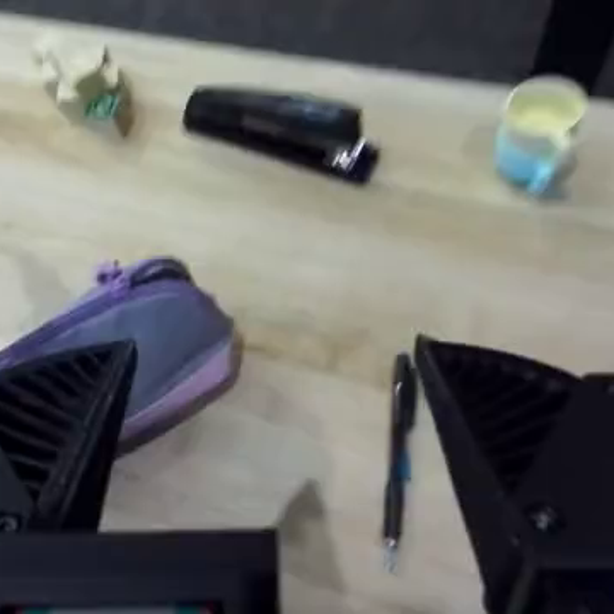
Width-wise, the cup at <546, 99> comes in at 2.1 in.
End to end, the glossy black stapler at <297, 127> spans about 6.8 in.
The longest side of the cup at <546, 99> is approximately 3.4 in.
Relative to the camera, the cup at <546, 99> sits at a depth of 18.6 in.
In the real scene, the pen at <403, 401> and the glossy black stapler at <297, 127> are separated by 9.4 in, point to point.
